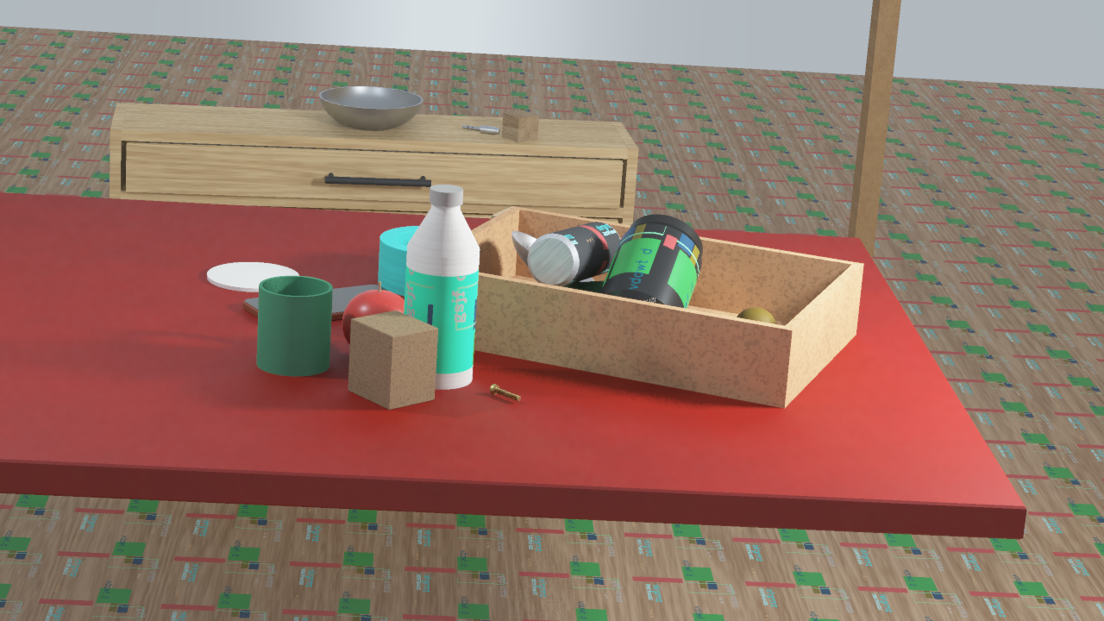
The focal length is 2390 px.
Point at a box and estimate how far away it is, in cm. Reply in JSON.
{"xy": [392, 360], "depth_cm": 210.1}
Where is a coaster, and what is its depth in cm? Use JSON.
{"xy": [246, 275], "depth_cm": 246.6}
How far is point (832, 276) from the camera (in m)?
2.406
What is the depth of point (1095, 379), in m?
4.315
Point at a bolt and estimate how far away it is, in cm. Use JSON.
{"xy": [497, 390], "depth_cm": 216.7}
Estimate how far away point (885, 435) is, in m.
2.136
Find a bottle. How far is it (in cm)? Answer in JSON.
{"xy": [445, 284], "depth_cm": 214.7}
